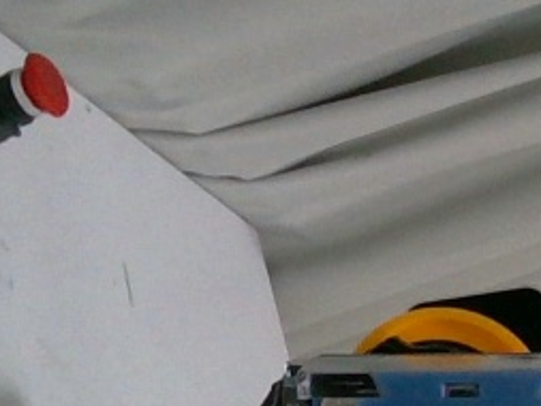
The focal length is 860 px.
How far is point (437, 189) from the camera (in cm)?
97.3
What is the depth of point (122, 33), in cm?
60.8
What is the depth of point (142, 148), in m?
0.763
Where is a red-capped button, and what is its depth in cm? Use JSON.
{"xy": [45, 88], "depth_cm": 47.0}
